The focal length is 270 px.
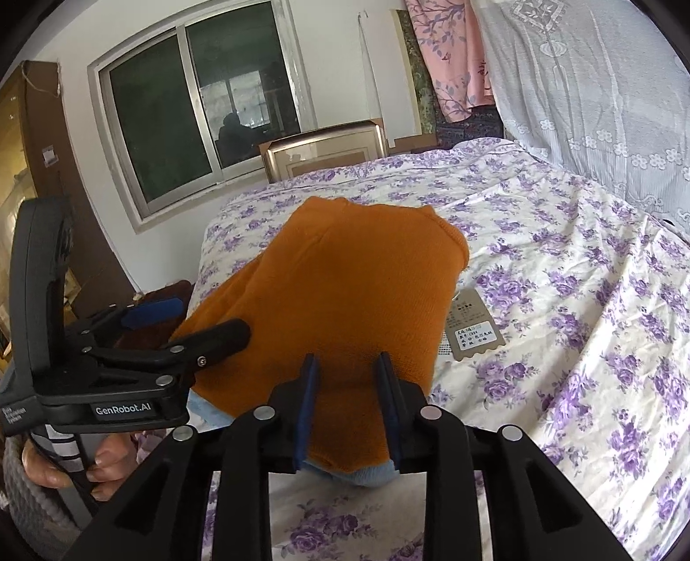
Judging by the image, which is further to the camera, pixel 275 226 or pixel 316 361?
pixel 275 226

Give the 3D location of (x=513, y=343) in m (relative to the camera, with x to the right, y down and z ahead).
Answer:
(0.151, 0.055, 0.204)

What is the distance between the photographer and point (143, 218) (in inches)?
50.64

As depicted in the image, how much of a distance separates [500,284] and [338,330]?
0.224 metres

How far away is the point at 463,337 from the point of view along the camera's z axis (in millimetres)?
223

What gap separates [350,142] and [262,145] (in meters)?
0.458

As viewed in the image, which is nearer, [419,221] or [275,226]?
[419,221]

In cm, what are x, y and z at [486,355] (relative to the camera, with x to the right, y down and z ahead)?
(12.0, 6.3, 20.2)

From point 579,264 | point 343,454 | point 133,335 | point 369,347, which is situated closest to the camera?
point 343,454

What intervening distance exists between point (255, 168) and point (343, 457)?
5.036 ft

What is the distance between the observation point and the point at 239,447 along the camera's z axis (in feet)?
0.190

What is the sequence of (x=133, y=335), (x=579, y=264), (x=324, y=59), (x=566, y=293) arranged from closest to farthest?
(x=566, y=293) < (x=579, y=264) < (x=133, y=335) < (x=324, y=59)

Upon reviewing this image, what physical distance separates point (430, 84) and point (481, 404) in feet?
5.390

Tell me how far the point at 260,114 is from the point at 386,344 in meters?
1.556

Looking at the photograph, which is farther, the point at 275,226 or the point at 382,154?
the point at 382,154

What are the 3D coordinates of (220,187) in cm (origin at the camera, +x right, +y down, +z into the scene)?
(-67.8, -51.0, 131.6)

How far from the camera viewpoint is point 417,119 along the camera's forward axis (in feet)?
4.347

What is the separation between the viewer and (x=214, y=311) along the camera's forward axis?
0.167 metres

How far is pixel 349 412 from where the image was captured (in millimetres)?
109

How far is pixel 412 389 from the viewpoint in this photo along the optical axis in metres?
0.091

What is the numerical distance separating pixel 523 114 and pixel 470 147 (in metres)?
0.240

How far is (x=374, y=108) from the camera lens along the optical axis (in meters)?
1.250

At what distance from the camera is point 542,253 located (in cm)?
29.5
